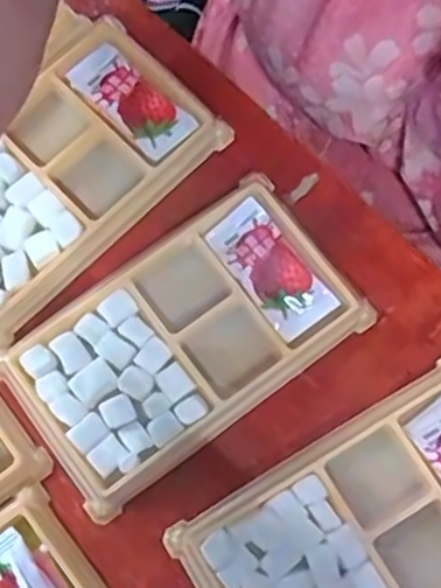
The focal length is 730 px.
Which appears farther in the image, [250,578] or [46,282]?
[46,282]

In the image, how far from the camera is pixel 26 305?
0.295 metres

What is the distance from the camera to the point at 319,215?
32.2 centimetres

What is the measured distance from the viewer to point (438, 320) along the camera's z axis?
0.309 metres

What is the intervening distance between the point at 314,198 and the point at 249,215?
34 millimetres

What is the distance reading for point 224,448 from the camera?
0.293 meters

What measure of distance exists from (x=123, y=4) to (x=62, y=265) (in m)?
0.130

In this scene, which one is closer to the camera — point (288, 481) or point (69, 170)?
point (288, 481)

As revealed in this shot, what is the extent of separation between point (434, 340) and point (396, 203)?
11.8 cm

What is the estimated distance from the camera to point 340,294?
29.8 centimetres

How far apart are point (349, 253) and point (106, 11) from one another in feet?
0.505

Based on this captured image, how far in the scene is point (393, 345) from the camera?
1.002ft

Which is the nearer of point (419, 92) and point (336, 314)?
point (336, 314)

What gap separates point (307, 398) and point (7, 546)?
0.130 meters

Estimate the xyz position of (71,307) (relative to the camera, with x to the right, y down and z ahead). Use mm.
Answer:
(-61, 6, 297)

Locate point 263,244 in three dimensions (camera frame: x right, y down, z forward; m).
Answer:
(0.017, -0.020, 0.302)

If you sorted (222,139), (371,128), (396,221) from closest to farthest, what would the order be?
(222,139)
(371,128)
(396,221)

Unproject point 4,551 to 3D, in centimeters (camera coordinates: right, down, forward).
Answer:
(-8.0, 9.5, 26.3)

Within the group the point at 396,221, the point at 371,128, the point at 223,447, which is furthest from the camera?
the point at 396,221

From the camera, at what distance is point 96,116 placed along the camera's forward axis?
1.039 feet

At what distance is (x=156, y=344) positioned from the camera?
29.3 centimetres

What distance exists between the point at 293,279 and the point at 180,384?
0.062 meters

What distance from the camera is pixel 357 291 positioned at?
0.312 m
